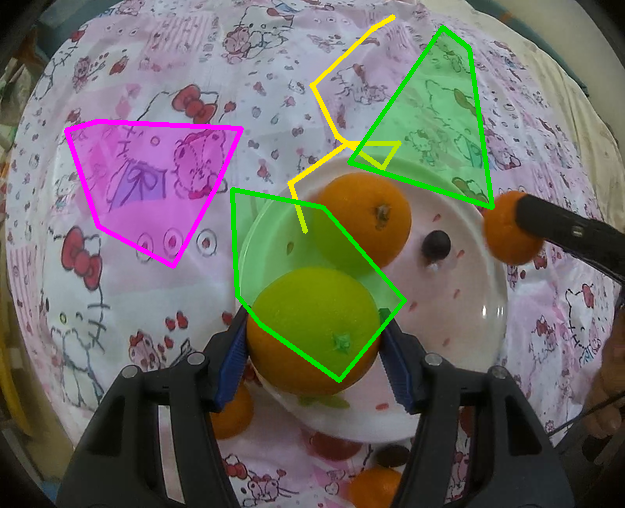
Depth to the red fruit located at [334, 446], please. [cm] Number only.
11.4
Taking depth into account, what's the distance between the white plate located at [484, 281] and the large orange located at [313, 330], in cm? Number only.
16.0
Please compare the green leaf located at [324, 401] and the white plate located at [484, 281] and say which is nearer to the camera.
green leaf
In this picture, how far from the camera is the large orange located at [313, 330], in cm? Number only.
8.4
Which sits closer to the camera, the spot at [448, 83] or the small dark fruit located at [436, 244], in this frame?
small dark fruit located at [436, 244]
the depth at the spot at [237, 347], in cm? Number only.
8.6
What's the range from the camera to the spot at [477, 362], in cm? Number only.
13.6
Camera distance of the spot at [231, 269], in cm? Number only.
14.6
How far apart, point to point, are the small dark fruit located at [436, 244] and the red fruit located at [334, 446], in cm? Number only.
16.0
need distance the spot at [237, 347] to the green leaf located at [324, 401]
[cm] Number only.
7.4
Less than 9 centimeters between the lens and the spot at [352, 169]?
No
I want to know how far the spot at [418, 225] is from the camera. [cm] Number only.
18.1
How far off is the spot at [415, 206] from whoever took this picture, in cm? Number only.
18.0
